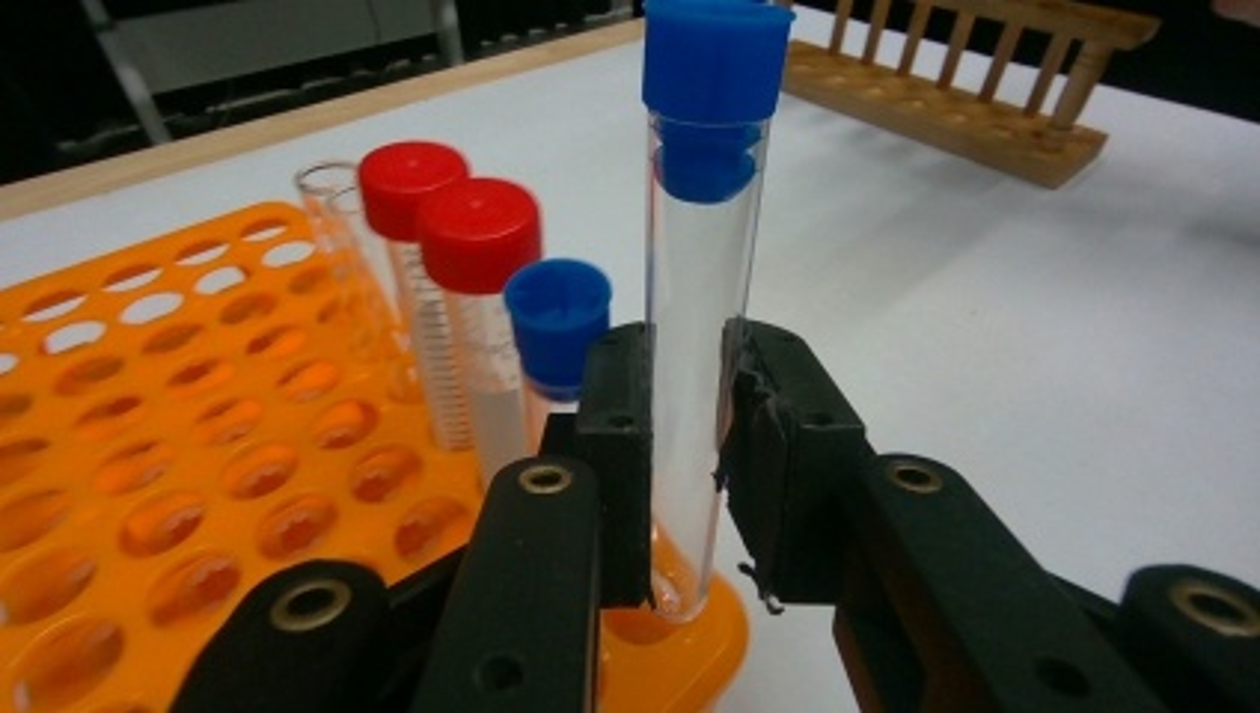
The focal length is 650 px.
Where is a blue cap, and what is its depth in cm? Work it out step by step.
Location: (557, 292)
Endpoints: (515, 329), (607, 329)
Apparent size = 607 - 515 = 92 px
Actual size ~ 1.3 cm
Depth = focal length * actual size / apparent size = 650 * 1.3 / 92 = 9.2 cm
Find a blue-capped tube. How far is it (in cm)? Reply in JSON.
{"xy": [714, 51], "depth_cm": 6.0}
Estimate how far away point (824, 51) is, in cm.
49.7
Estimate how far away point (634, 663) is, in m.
0.128
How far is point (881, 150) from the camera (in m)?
0.408
